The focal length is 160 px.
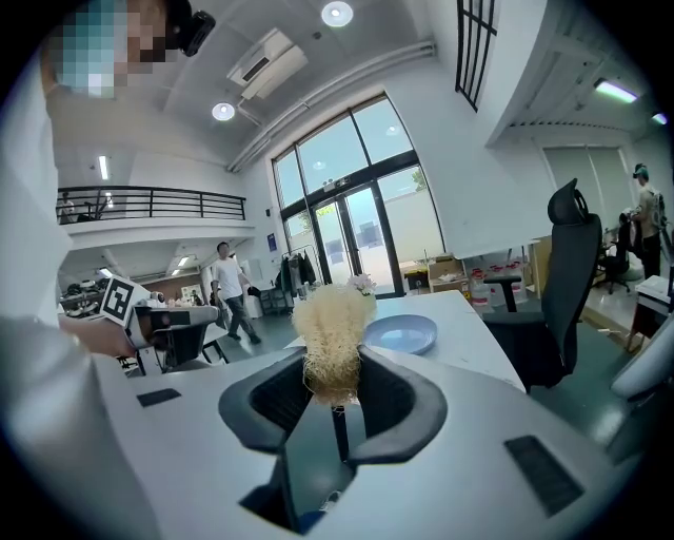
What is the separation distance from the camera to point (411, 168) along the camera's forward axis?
256.4 cm

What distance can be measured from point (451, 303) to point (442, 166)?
2639 mm

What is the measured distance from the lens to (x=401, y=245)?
2.848 metres

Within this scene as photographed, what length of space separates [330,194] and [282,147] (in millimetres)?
2182

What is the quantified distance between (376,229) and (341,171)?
4.994ft

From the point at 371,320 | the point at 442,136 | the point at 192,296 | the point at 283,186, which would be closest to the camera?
the point at 371,320

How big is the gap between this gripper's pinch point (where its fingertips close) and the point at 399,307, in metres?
0.724

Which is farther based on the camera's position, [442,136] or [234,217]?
[234,217]

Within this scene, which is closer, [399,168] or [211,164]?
[399,168]

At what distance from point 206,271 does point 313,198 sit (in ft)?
17.780

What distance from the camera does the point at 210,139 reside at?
3.258 metres

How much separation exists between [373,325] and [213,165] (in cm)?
577.8

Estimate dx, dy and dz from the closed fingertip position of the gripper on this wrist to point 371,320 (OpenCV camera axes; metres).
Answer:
(0.171, 0.185, 0.567)

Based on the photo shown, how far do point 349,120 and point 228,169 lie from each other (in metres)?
3.809

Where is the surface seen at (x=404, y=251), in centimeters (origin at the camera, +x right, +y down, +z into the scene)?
(133.1, -27.6, 283.4)

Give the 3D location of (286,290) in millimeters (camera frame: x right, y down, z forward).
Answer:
(-1103, 570, 3617)

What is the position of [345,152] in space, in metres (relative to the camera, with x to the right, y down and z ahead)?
(0.264, -2.520, 3.081)

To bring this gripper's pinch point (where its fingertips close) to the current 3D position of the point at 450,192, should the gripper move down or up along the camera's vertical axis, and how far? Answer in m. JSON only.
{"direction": "up", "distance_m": 1.229}

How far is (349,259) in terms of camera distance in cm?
336.7

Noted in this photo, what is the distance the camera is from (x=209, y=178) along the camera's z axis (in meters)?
3.458

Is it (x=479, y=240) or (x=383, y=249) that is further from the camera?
(x=383, y=249)

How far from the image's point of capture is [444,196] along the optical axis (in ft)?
6.983

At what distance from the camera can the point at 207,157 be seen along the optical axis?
131.50 inches

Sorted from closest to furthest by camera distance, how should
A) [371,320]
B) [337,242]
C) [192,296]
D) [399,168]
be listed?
[371,320]
[399,168]
[337,242]
[192,296]

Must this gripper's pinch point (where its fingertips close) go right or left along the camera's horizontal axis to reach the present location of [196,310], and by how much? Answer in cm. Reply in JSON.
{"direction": "left", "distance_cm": 20.0}

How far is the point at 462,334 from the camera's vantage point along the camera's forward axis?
36.9 centimetres

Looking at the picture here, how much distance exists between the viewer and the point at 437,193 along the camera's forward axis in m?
2.185
